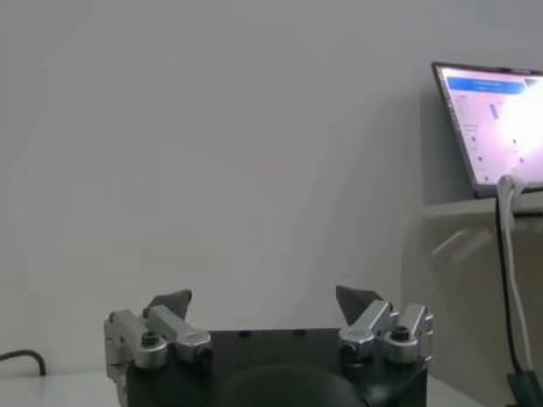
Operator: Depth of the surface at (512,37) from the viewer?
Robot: 74.1 cm, roughly.
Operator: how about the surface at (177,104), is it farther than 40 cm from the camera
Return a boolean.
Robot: true
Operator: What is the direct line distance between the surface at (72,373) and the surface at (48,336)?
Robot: I'd say 6.2 cm.
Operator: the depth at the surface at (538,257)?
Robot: Roughly 65.6 cm.
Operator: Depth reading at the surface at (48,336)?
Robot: About 51.0 cm.
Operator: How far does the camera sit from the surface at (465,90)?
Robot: 64.4 cm.
